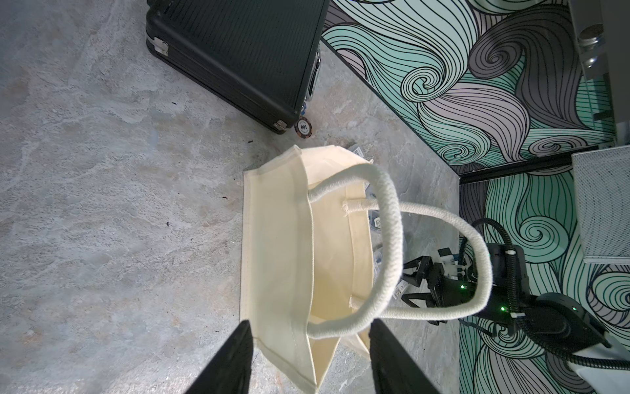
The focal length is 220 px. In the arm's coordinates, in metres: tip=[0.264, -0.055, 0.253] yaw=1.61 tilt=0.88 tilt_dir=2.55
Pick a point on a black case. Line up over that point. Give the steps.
Black case: pixel (243, 45)
Spot straight below the gripper: (202, 274)
Error right in the picture: about 0.017 m
Error up in the picture: about 0.296 m
Picture right, in the arm's axes = (cos(yaw), sin(yaw)) = (cos(1.61), sin(1.61)) = (-0.039, 0.999)
Picture up, in the arm's axes = (-sin(yaw), cos(yaw)) = (-0.999, -0.039)
Move = error right * picture right + error up * picture up = 0.017 * (-0.039, 0.999) + 0.296 * (-0.999, -0.039) = (-0.296, 0.005) m
Target = tip + move = (0.264, -0.055) + (-0.296, 0.005) = (-0.032, -0.050) m
Length of the move = sqrt((-0.296)^2 + 0.005^2) = 0.296 m
Lined up to begin with (within 0.02 m)? 0.296 >= 0.02, so no
